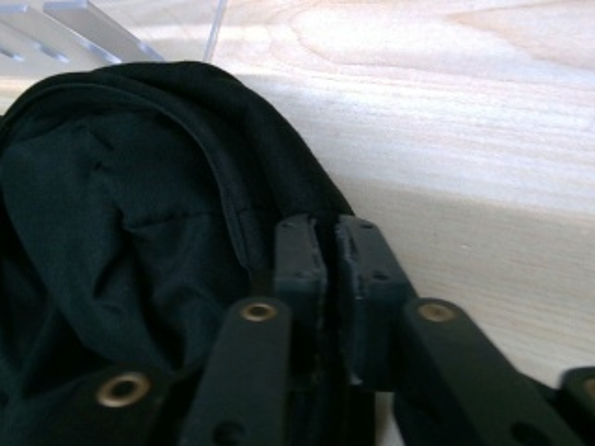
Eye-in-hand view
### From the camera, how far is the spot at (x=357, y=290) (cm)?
7.9 cm.

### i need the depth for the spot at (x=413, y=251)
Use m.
0.154 m.

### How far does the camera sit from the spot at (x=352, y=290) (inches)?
3.2 in.

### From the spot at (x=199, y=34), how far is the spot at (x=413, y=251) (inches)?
6.2 in.

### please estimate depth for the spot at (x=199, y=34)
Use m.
0.211 m.

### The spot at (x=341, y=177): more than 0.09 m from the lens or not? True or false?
True.

